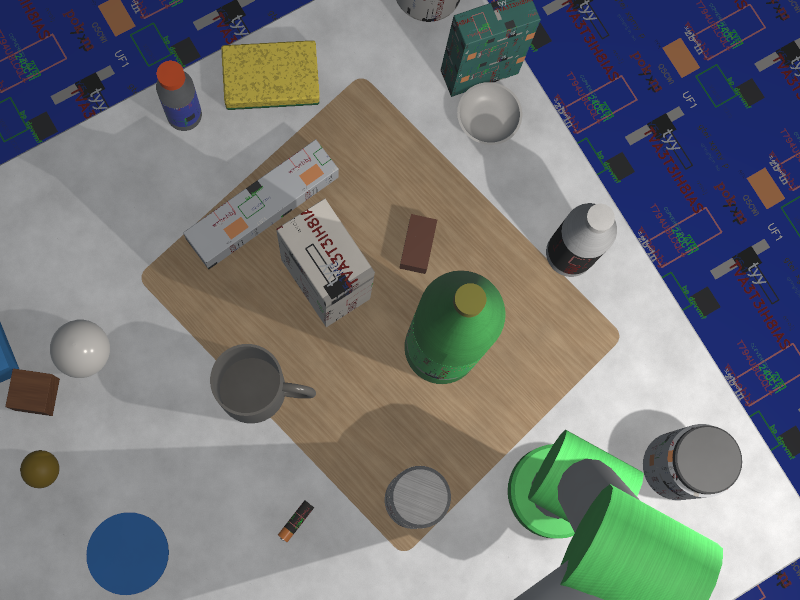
Measured from the camera, pixel [267, 566] is 1.43 m away.
From the lens, the block @ [32, 392] is about 1.41 m away.
Of the box @ [488, 43] and pixel [557, 83], the camera is farther from pixel [557, 83].
The distance from the camera to pixel [449, 498] is 1.34 m.
The estimated depth of the ball @ [39, 469] from the camera is 1.40 m.
Between the ball @ [39, 469] and the mug @ [252, 384], the distance is 0.25 m.
The camera's distance to the mug @ [252, 384] comes out to 1.46 m.
